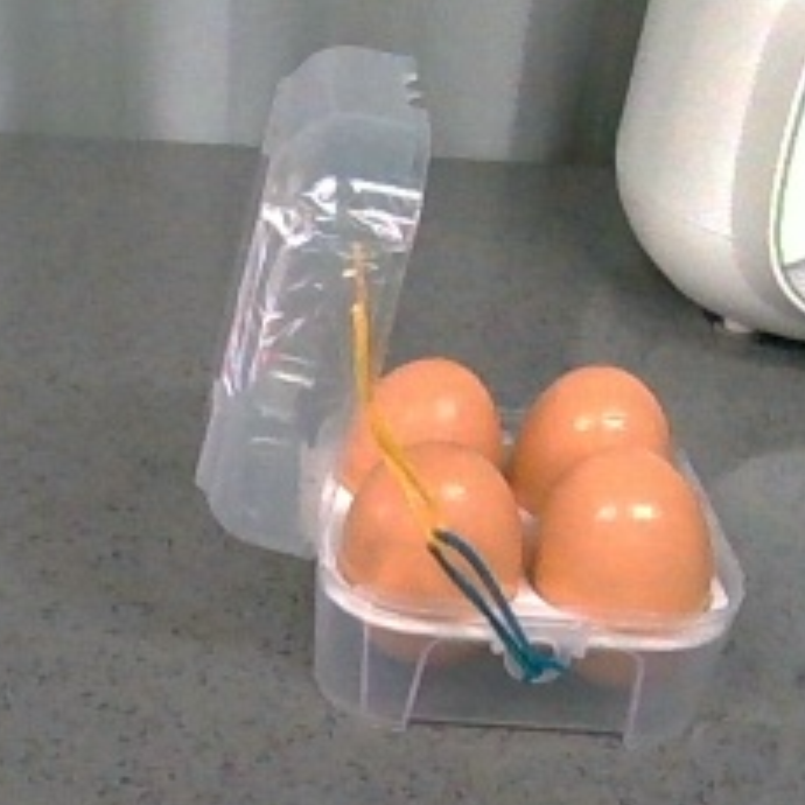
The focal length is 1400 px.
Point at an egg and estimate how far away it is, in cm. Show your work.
Pixel: (624, 547)
Edges: (623, 449), (623, 624)
Apparent size = 624 - 449 = 175 px
Real size ≈ 4.2 cm
Depth = focal length × real size / apparent size = 1400 × 4.2 / 175 = 33.6 cm
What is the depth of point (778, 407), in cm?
50.3
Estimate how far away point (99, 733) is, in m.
0.33
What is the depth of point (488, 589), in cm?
31.3
